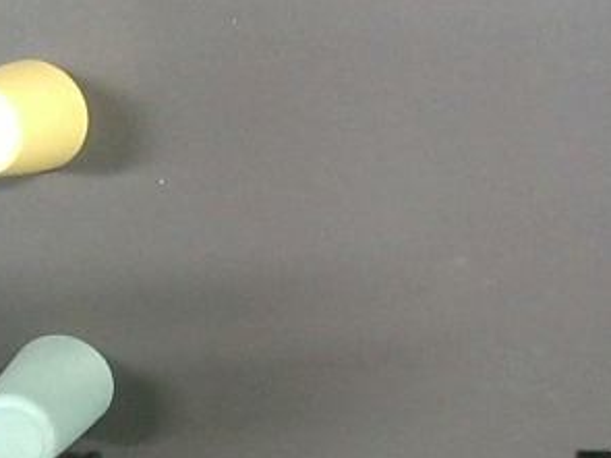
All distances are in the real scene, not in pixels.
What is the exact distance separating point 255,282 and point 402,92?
170 mm

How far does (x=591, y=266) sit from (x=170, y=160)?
304mm

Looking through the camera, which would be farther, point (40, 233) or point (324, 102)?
point (40, 233)

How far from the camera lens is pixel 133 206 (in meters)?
0.572

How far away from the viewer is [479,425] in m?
0.590

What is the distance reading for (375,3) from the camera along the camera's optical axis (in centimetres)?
52.6

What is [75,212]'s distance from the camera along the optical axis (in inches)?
22.67

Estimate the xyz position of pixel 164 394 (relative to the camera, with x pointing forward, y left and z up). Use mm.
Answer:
(603, 102, -121)

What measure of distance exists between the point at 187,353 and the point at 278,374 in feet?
0.222

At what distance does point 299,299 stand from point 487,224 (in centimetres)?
14.4

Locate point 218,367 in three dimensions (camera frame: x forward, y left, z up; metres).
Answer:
(0.595, 0.062, -0.100)

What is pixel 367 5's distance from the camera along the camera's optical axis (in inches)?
20.72

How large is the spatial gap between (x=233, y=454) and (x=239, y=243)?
16.3cm

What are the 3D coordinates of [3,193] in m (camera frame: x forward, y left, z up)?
(0.577, 0.209, 0.025)

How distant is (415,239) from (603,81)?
0.552ft

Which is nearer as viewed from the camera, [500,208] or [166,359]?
[500,208]

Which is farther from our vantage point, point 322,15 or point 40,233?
point 40,233

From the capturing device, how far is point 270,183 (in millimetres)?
560

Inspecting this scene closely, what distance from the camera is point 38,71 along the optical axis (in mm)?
534

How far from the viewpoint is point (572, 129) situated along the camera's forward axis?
0.535 metres

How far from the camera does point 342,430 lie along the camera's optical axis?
1.966ft
